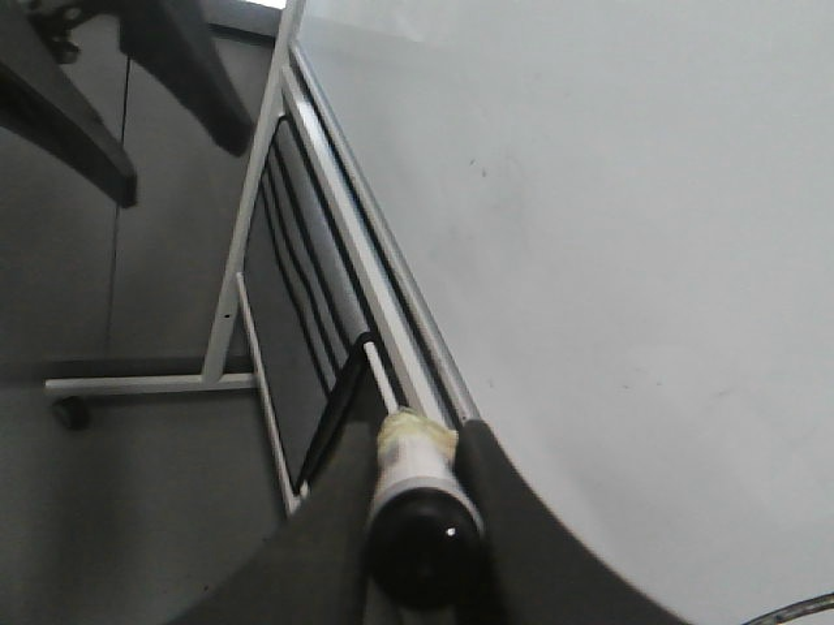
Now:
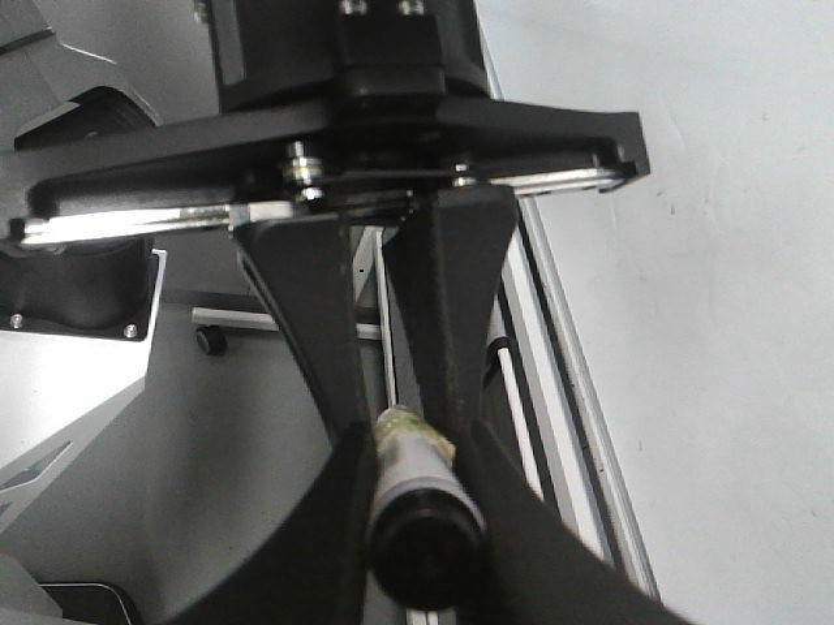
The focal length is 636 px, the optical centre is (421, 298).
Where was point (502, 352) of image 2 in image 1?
[368, 346]
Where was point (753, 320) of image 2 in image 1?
[555, 243]
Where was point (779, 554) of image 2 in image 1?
[604, 430]
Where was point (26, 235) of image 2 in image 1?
moved
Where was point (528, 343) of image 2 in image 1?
[388, 326]
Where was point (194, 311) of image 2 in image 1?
[48, 384]
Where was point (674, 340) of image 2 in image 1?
[502, 281]
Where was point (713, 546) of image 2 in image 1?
[556, 446]
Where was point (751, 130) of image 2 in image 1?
[530, 90]
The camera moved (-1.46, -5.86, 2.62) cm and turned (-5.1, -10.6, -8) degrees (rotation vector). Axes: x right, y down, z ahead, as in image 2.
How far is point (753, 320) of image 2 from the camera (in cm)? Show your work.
Same point in image 1: (555, 243)
Lens distortion: small
Without the rotation = (555, 243) rotated by (5.1, 10.6, 8) degrees = (697, 210)
Disparity in y = 210 − 320 = -110 px
Pixels from centre = 210 − 298 = -88 px
Depth = (focal length × move down − pixels from centre × move ahead) ÷ disparity = (636 × (-5.86) − (-88) × 2.62) ÷ (-110) = (-3726.96 − (-230.56)) ÷ (-110) = -3496.4 ÷ (-110) = 31.8 cm
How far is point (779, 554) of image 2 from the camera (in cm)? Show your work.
Same point in image 1: (604, 430)
Lens distortion: small
Without the rotation = (604, 430) rotated by (5.1, 10.6, 8) degrees = (717, 413)
Disparity in y = 413 − 554 = -141 px
Pixels from centre = 413 − 298 = 115 px
Depth = (focal length × move down − pixels from centre × move ahead) ÷ disparity = (636 × (-5.86) − 115 × 2.62) ÷ (-141) = (-3726.96 − 301.3) ÷ (-141) = -4028.26 ÷ (-141) = 28.6 cm
